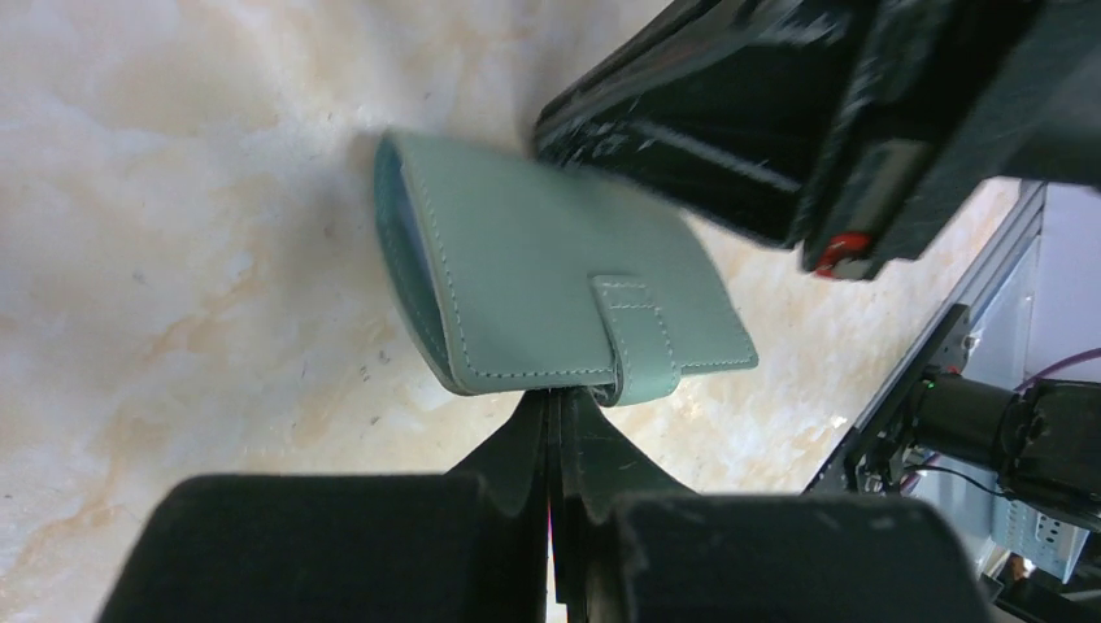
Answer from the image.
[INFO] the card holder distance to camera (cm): 13.4
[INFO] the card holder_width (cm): 9.9
